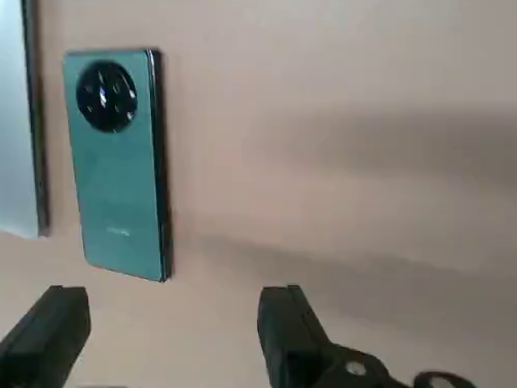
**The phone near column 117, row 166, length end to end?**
15.1 cm

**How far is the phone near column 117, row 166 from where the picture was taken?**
25.9 cm

